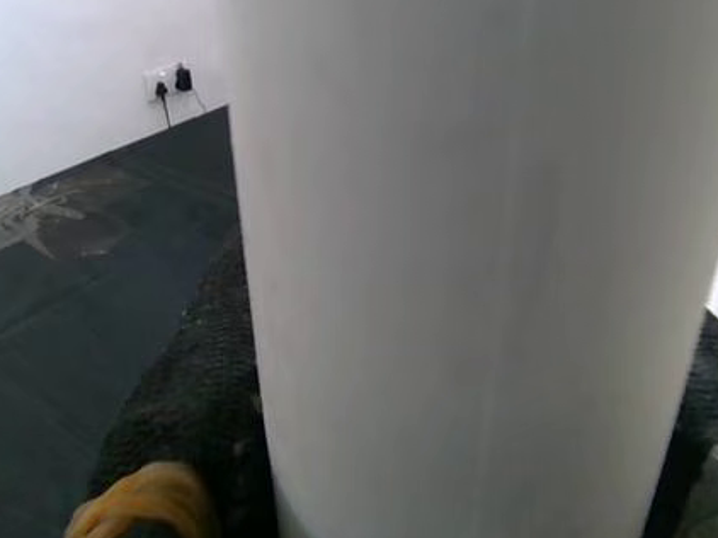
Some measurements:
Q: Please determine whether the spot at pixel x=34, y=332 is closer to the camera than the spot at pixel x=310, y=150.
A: No
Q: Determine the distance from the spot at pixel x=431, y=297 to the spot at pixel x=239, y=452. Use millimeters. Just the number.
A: 21
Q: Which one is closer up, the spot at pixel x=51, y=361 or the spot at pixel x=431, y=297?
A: spot at pixel x=431, y=297
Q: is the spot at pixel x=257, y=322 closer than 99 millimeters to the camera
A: Yes
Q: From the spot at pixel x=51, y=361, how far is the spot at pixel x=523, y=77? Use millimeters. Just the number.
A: 379
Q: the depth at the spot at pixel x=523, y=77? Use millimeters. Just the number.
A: 50
